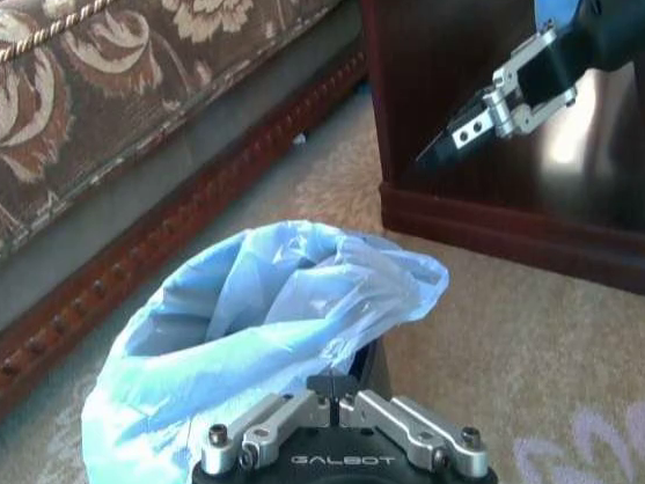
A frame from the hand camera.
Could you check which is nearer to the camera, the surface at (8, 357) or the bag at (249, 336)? The bag at (249, 336).
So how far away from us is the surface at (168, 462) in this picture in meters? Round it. 0.22 m.
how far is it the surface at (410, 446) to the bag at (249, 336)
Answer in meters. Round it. 0.16 m.
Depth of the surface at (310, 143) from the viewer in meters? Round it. 1.18 m.
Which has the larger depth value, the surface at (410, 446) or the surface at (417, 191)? The surface at (417, 191).
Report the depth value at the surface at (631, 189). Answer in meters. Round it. 0.53 m.
